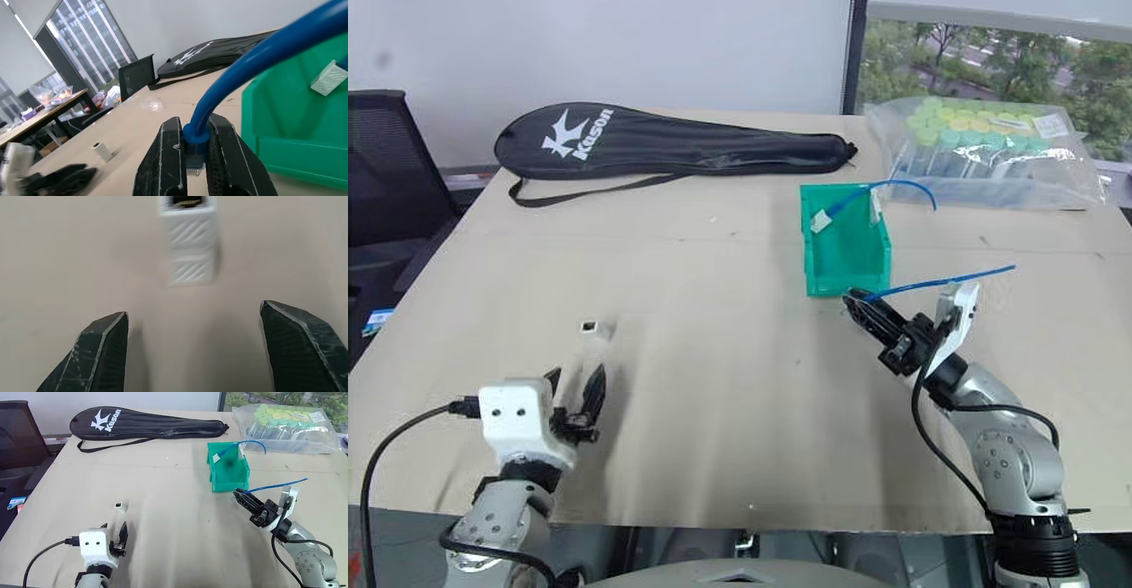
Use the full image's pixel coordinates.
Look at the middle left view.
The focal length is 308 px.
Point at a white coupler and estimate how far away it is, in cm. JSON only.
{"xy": [188, 234], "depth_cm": 10.8}
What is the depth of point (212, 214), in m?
0.104
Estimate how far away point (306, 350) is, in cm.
7.0
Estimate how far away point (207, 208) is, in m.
0.103
